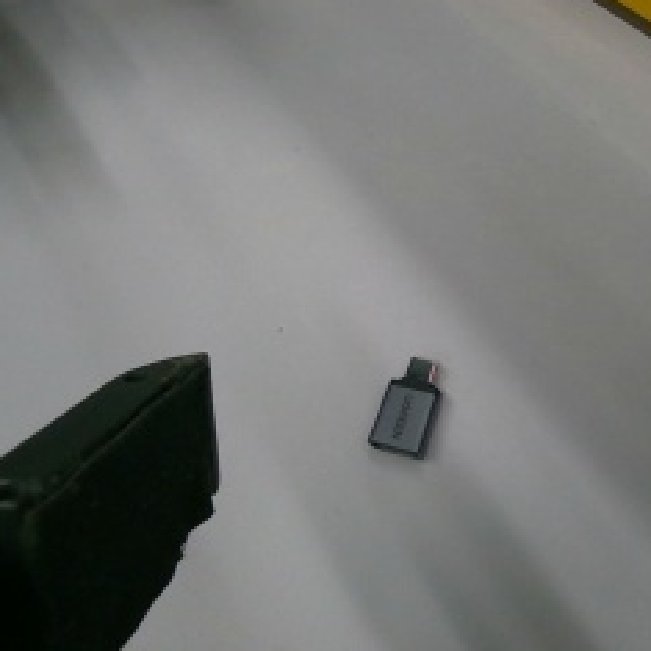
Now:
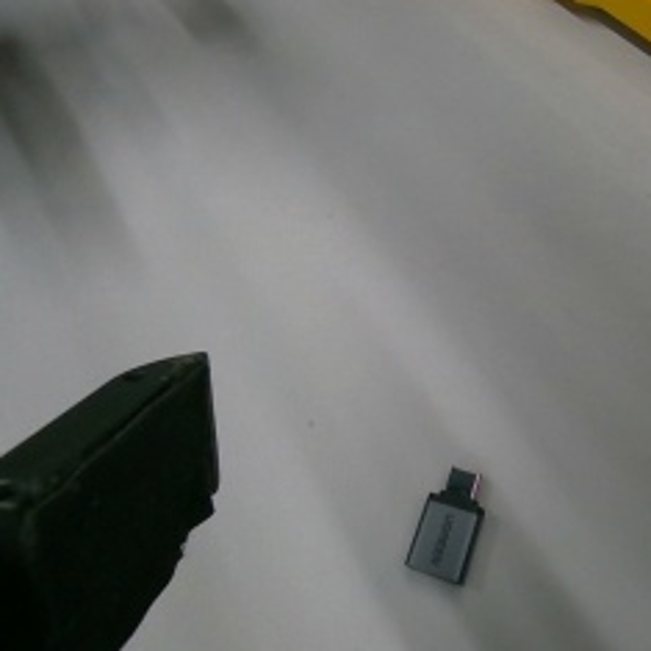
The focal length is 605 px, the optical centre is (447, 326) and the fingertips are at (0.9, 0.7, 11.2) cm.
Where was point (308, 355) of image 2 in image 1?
[278, 272]
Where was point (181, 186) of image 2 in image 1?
[154, 129]
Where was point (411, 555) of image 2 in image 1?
[374, 432]
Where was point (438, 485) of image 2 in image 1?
[399, 373]
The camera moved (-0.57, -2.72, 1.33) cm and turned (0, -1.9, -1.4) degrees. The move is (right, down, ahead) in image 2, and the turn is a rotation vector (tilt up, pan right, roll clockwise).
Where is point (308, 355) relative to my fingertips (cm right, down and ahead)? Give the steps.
Match in image 1: (278, 272)
Lens distortion: small
With the camera's turn undone = (278, 272) rotated by (0, 1.9, 1.4) degrees = (301, 269)
Shift in y = 269 − 355 = -86 px
Pixels from centre = 269 − 326 = -57 px
Depth = (focal length × move down − pixels from centre × move ahead) / shift = (605 × (-2.72) − (-57) × 1.33) / (-86) = (-1645.6 − (-75.81)) / (-86) = -1569.79 / (-86) = 18.3 cm
Right of the camera = (x − centre x) × depth / focal length = (308 − 447) × 18.3 / 605 = -4.2 cm
Down from the camera = (y − centre y) × depth / focal length = (355 − 326) × 18.3 / 605 = 0.9 cm
From the fingertips = (right, down, depth) − fingertips = (-4.2, 0.9, 18.3) − (0.9, 0.7, 11.2) = (-5.1, 0.2, 7.1) cm
Between the fingers? no
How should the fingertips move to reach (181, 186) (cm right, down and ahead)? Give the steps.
Match in image 1: (154, 129)
Lens distortion: small
With the camera's turn undone = (154, 129) rotated by (0, 1.9, 1.4) degrees = (183, 125)
Shift in y = 125 − 186 = -61 px
Pixels from centre = 125 − 326 = -201 px
Depth = (focal length × move down − pixels from centre × move ahead) / shift = (605 × (-2.72) − (-201) × 1.33) / (-61) = (-1645.6 − (-267.33)) / (-61) = -1378.27 / (-61) = 22.6 cm
Right of the camera = (x − centre x) × depth / focal length = (181 − 447) × 22.6 / 605 = -9.9 cm
Down from the camera = (y − centre y) × depth / focal length = (186 − 326) × 22.6 / 605 = -5.2 cm
From the fingertips = (right, down, depth) − fingertips = (-9.9, -5.2, 22.6) − (0.9, 0.7, 11.2) = (-10.8, -5.9, 11.4) cm
Between the fingers? no
